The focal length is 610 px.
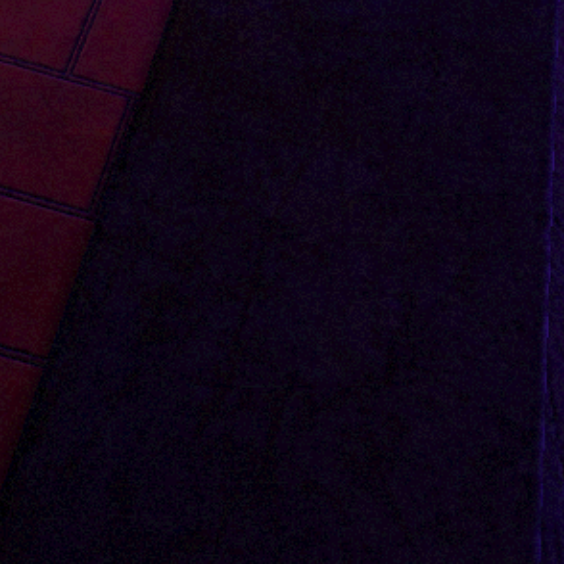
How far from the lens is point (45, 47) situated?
208cm

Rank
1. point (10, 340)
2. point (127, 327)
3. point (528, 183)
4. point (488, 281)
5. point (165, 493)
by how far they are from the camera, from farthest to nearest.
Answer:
1. point (528, 183)
2. point (488, 281)
3. point (10, 340)
4. point (127, 327)
5. point (165, 493)

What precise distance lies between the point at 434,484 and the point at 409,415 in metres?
0.17

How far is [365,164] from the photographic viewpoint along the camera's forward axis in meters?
1.87

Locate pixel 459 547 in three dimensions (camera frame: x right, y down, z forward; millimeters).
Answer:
(391, 617, 1540)

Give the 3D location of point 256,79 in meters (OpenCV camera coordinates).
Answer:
(-0.09, -0.61, 1.88)

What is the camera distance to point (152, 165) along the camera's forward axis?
66.0 inches

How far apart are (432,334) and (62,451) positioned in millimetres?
994

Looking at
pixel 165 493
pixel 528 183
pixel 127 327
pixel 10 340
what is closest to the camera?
pixel 165 493

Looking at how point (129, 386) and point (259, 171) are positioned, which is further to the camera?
point (259, 171)

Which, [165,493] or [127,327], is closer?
[165,493]

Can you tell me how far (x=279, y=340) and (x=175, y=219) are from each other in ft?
1.39

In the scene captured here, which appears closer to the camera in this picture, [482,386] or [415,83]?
[482,386]

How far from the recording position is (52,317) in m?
1.76

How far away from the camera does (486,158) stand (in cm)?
199

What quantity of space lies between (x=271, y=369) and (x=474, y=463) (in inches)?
21.3

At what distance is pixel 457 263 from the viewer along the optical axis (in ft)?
5.99

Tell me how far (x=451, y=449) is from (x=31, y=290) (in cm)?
124

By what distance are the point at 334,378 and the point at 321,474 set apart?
24cm

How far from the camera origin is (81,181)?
1.94m

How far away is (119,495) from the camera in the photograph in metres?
1.35

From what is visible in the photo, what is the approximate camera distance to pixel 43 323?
1743 millimetres

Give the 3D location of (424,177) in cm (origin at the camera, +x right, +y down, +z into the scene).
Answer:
(39, -31, 190)
